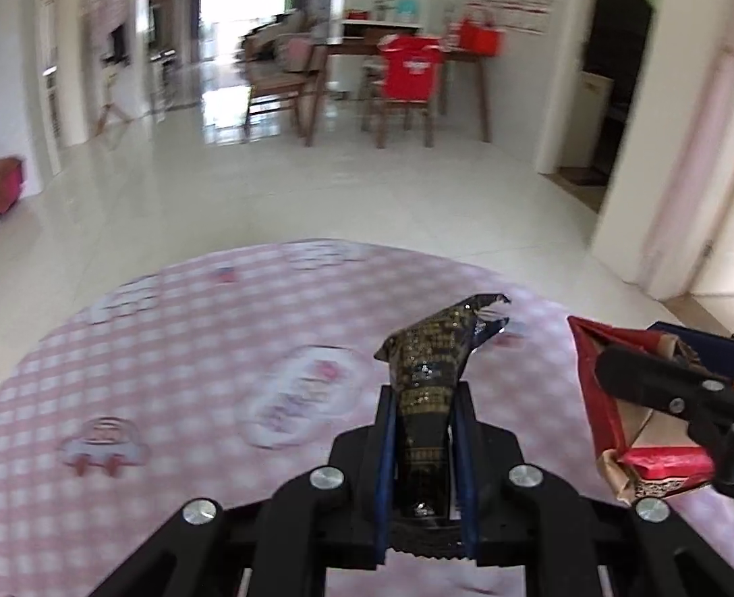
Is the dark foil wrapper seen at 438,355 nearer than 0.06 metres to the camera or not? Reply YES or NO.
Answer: NO
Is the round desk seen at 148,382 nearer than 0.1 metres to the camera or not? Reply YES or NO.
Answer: NO
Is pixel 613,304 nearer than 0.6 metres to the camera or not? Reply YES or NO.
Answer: NO
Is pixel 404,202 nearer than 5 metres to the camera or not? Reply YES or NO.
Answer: YES
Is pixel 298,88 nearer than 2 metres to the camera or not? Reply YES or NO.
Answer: NO
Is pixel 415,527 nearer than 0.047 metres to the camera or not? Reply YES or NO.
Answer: NO
